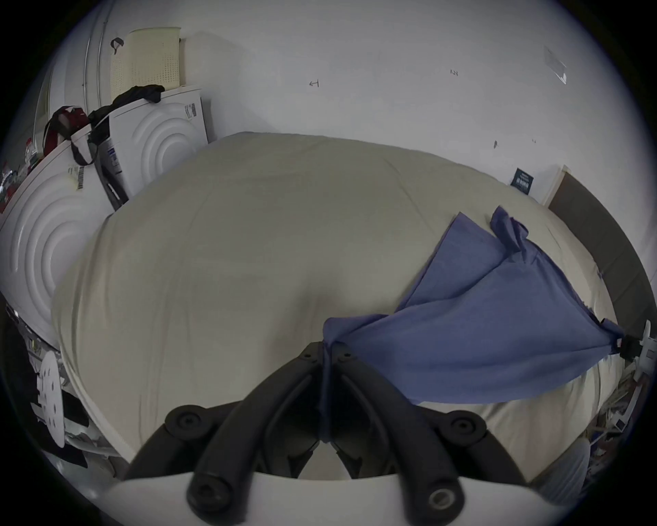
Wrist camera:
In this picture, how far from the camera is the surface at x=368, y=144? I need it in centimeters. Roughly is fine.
It's about 70 centimeters away.
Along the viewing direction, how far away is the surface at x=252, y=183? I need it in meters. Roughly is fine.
The depth is 0.39 meters.
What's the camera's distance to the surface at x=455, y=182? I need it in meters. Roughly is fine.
That's 0.52 meters.
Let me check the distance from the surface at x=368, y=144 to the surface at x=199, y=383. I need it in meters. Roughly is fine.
Looks like 0.88 meters.
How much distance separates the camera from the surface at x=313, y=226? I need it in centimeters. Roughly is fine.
Close to 30 centimeters.
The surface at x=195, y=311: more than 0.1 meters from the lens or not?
yes
